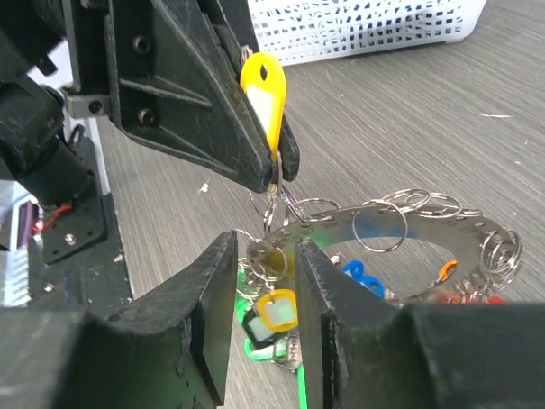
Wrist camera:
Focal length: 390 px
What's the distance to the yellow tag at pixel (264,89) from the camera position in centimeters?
approx. 13 centimetres
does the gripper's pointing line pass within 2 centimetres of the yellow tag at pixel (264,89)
no
